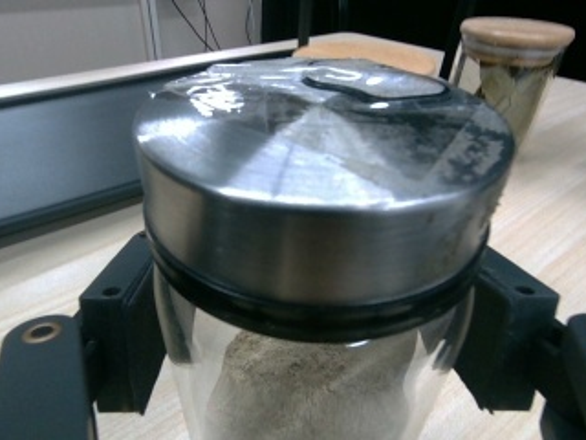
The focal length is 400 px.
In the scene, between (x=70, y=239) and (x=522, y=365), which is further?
(x=70, y=239)

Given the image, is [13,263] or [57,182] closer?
[13,263]

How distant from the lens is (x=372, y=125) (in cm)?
5.5

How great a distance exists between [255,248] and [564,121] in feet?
1.474

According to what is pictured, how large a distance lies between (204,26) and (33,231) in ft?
4.912

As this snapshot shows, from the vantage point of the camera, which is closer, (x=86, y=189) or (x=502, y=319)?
(x=502, y=319)

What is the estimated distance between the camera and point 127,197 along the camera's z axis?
230 mm

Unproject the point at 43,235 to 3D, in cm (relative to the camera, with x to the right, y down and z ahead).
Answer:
(-13.8, 0.9, 20.9)

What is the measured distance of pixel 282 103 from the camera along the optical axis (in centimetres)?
6.1

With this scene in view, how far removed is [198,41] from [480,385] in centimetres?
165.9

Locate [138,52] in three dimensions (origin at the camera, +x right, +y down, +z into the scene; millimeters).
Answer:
(-585, -632, 1459)

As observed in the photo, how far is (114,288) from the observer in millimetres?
69

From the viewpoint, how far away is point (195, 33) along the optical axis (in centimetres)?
149.7

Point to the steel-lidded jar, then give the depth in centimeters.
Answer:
[319,193], 4.3 centimeters

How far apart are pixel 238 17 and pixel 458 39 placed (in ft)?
4.620

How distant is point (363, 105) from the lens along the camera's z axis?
0.061 m

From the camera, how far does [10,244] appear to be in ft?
0.659

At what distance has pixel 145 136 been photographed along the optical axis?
0.052 m
